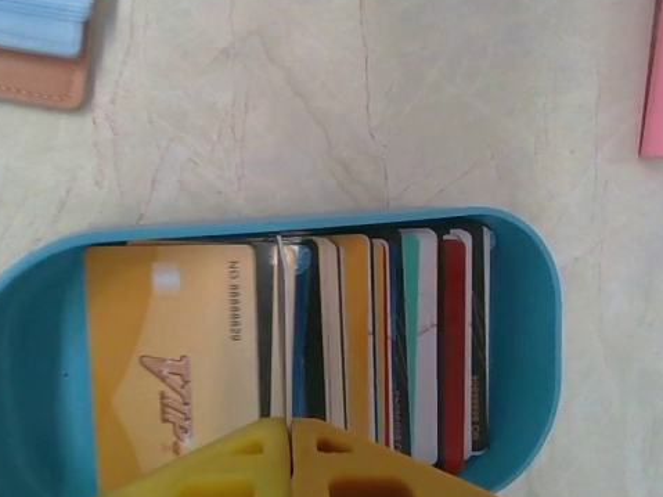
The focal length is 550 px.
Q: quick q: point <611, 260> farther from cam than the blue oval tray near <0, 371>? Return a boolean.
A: true
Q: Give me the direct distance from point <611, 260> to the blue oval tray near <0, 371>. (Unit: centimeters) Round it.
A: About 26 cm apart.
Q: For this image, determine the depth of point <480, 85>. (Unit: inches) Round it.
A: That's 9 in.
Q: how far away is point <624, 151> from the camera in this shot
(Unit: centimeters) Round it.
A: The depth is 27 cm.
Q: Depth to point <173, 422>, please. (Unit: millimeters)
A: Roughly 161 mm from the viewpoint.
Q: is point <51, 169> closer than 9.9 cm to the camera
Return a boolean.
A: false
